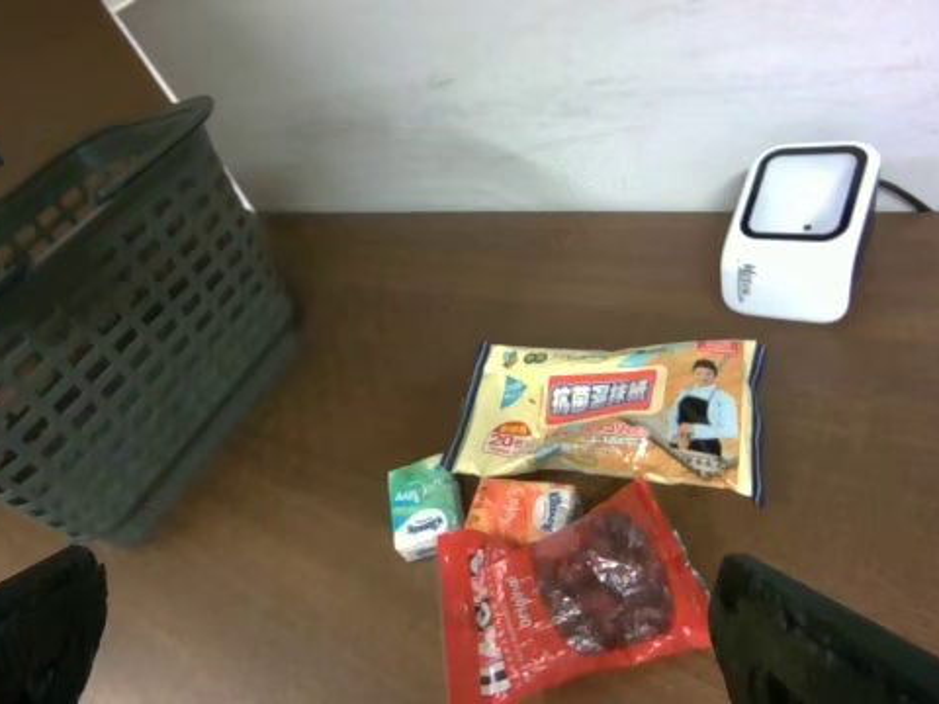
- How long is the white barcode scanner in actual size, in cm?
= 13.9
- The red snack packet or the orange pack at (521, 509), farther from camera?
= orange pack
